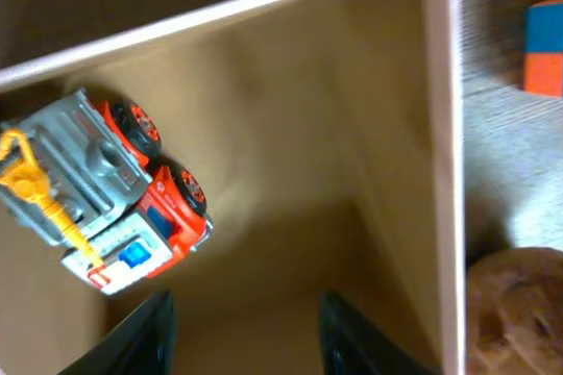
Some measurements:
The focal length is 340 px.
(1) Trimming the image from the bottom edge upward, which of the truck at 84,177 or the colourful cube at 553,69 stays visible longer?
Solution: The colourful cube
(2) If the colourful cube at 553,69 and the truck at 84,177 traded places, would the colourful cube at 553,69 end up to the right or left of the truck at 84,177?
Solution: Left
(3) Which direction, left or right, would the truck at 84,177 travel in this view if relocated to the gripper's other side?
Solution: Right
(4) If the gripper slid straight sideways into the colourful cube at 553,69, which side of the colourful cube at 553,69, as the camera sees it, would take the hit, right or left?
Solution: Left
